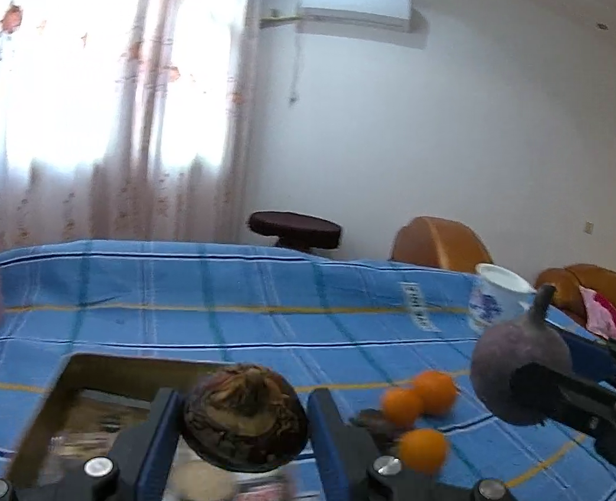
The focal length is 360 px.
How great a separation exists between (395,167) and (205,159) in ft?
4.375

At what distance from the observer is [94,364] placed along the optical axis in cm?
21.8

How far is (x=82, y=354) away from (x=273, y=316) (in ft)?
0.826

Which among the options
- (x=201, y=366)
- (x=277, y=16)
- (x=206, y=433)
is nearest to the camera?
(x=206, y=433)

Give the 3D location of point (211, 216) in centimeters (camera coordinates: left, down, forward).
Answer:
(60.2, -22.2, 221.4)

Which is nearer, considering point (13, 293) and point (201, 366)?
point (201, 366)

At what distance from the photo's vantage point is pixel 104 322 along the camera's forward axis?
13.50 inches

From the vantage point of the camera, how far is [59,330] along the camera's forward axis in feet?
0.997

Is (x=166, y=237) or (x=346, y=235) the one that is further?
(x=346, y=235)

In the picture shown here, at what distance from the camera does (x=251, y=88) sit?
2403mm

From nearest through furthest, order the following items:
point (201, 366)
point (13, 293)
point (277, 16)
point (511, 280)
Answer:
1. point (201, 366)
2. point (13, 293)
3. point (511, 280)
4. point (277, 16)

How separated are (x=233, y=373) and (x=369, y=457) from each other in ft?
0.167

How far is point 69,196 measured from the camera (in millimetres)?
1056

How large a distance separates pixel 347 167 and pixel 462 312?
2.163m

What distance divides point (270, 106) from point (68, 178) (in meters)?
1.845

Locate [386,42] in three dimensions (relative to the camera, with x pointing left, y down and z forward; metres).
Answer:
(-0.649, -1.572, 2.365)

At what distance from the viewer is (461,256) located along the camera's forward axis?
1.445 m

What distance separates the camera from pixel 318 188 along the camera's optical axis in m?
2.668

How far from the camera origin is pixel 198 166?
6.785 feet

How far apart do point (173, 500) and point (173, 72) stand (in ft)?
5.941

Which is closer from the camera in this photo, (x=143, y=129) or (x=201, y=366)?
(x=201, y=366)

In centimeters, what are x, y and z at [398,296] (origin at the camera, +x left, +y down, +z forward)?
(-13.9, 6.5, 53.2)

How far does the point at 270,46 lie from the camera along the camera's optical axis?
2.486 m
